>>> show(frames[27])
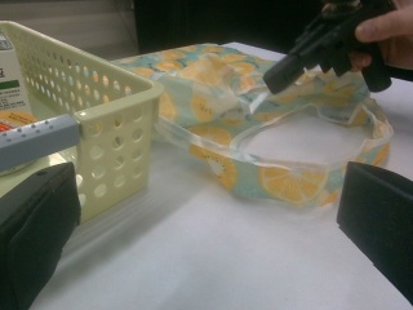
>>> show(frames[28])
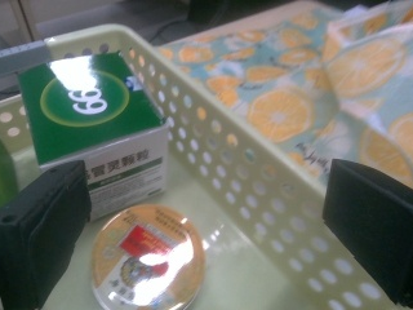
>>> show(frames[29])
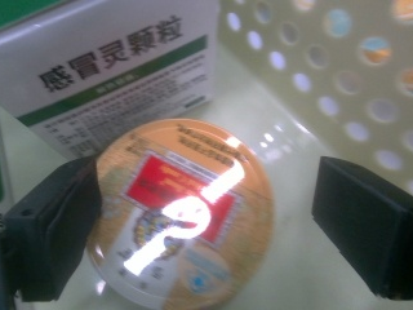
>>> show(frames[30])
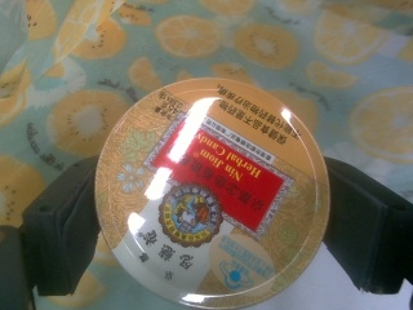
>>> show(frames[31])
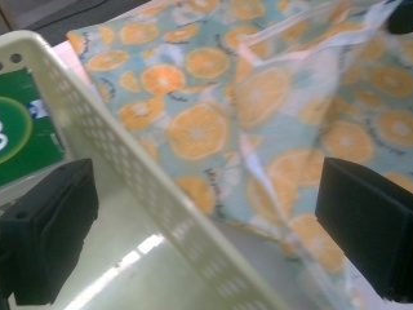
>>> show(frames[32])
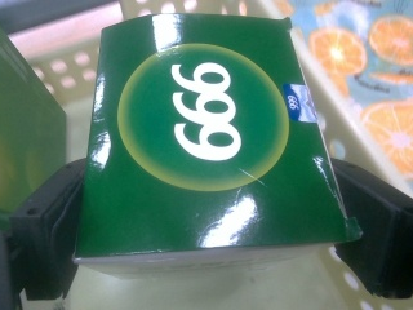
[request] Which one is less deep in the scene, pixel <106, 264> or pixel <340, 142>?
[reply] pixel <106, 264>
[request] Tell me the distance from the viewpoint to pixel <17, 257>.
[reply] 5.9 centimeters
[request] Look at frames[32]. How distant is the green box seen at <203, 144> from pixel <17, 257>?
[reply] 5.3 centimeters
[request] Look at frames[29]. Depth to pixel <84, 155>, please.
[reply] 12.6 centimeters
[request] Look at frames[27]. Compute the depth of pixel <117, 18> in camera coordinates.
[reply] 158.4 centimeters
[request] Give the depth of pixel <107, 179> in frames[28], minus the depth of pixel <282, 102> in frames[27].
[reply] -19.0 centimeters
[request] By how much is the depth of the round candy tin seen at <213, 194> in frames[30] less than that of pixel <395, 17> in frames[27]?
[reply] 19.8 centimeters
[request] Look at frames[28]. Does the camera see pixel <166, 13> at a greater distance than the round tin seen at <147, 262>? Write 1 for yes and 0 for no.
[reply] 1
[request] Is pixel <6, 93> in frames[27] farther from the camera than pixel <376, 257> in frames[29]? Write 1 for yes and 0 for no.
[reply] 1
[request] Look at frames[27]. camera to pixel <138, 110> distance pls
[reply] 16.8 centimeters
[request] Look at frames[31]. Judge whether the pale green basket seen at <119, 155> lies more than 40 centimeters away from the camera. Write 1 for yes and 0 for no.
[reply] 0
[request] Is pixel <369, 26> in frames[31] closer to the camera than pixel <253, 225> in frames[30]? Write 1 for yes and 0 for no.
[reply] 0
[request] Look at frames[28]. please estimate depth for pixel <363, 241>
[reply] 8.5 centimeters
